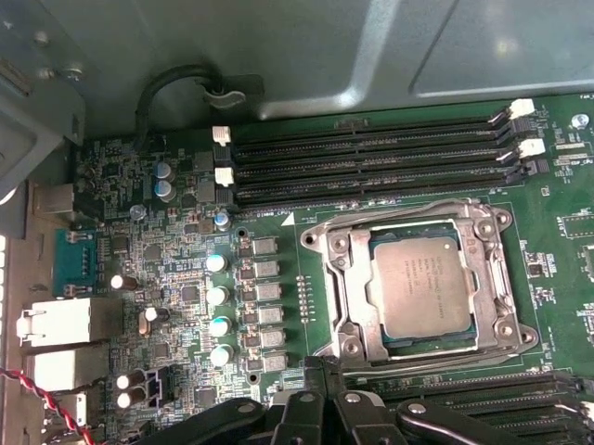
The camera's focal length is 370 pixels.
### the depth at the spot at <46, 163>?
From the lens, the spot at <46, 163> is about 6.5 inches away.

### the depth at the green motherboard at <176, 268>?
From the lens, the green motherboard at <176, 268> is about 6.8 inches away.

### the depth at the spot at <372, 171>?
From the lens, the spot at <372, 171> is about 7.1 inches away.

